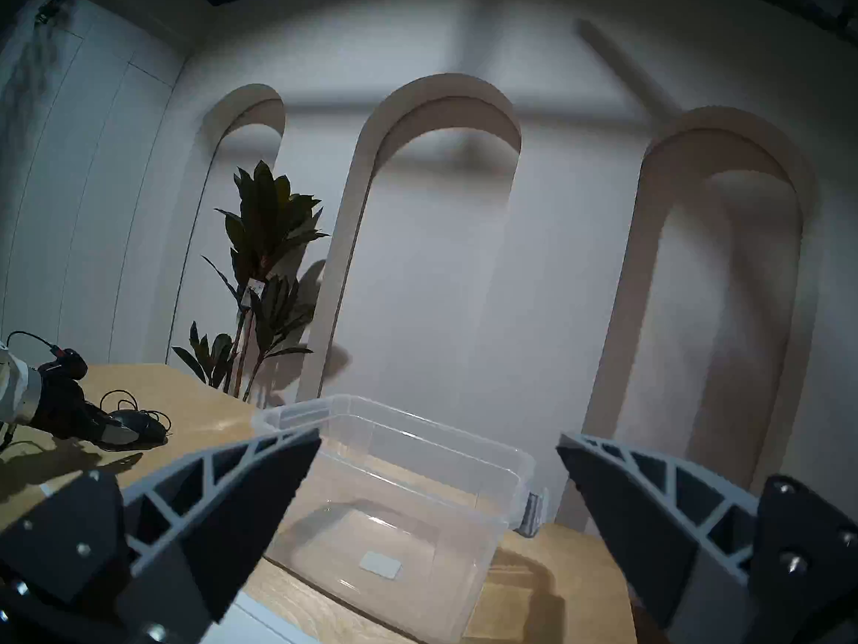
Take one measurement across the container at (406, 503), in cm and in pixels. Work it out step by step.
Real size ≈ 23.4 cm
Edge pixels: (344, 600), (406, 412)
Apparent size = √((406 − 344)² + (600 − 412)²) = 198 px
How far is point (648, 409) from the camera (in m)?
1.46
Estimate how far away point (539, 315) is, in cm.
142.4
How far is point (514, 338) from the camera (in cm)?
145.0
